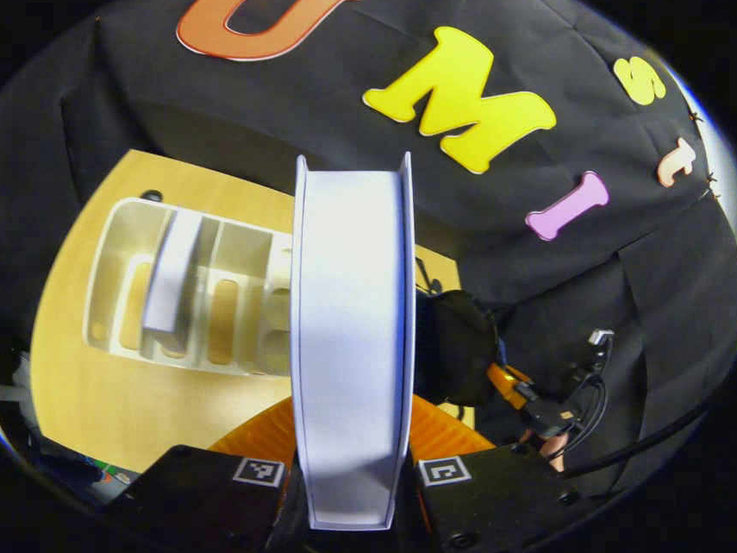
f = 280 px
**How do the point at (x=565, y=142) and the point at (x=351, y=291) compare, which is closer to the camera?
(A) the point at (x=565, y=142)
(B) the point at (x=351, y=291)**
(B)

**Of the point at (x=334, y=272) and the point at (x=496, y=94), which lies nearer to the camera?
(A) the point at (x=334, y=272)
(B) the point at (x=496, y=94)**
(A)

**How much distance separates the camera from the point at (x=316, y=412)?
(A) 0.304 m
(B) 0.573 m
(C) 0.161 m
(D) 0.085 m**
(D)

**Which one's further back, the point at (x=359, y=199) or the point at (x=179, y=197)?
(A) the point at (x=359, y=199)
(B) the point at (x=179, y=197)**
(B)

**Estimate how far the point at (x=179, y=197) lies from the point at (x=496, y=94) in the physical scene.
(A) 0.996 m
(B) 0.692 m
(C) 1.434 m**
(B)

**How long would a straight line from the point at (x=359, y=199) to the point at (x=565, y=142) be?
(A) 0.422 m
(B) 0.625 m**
(B)

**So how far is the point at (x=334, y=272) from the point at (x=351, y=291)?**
0.009 m

